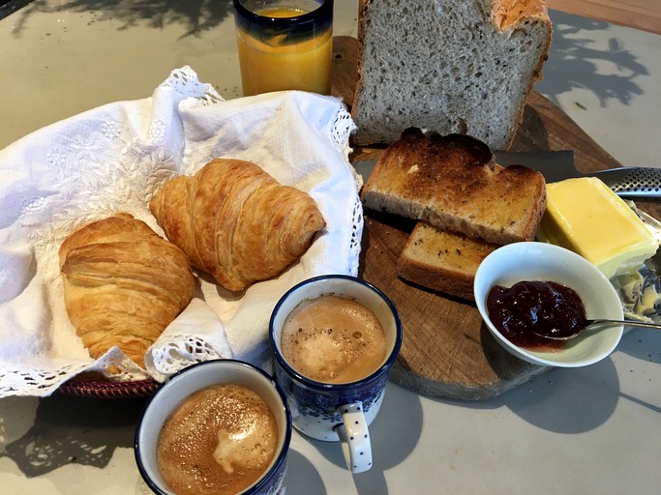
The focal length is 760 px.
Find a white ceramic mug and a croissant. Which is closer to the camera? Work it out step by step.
White ceramic mug: at (337, 398), depth: about 41.7 cm
Croissant: at (236, 220), depth: about 50.0 cm
Comparison: 41.7 < 50.0
Closer: white ceramic mug
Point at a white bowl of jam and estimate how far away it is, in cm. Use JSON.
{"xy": [547, 305], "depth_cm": 49.3}
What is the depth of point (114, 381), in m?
0.443
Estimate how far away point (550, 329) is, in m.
0.488
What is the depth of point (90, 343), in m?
0.469
